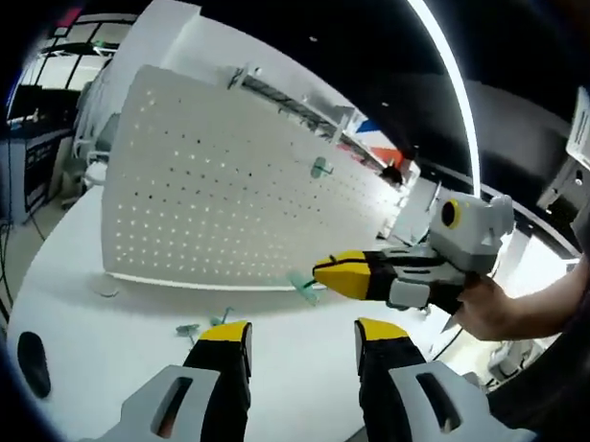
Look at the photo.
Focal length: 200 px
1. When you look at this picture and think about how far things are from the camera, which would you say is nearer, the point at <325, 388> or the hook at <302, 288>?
the hook at <302, 288>
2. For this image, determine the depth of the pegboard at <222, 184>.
321 millimetres
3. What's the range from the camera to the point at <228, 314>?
358 millimetres
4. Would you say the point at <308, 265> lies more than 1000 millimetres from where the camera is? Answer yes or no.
no
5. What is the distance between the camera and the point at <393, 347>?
70 millimetres
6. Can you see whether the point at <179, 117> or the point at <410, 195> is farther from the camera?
the point at <410, 195>
